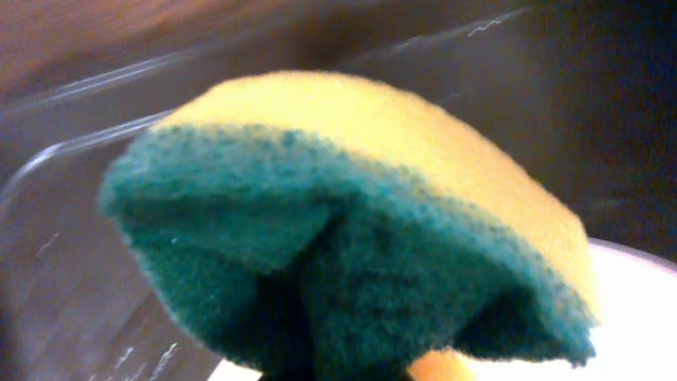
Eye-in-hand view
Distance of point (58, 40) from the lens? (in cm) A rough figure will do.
Around 11cm.
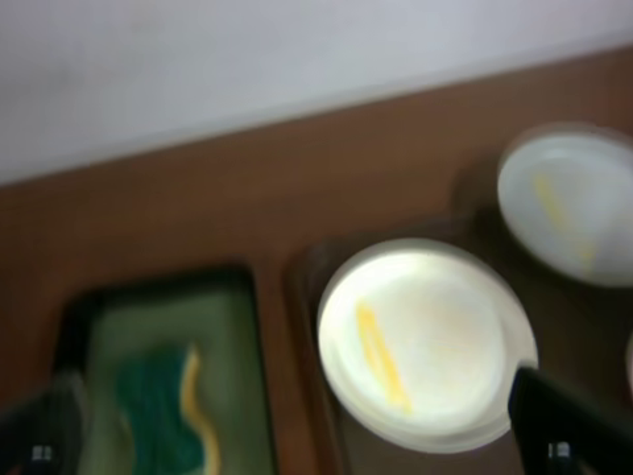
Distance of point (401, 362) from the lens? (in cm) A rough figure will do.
Around 39cm.
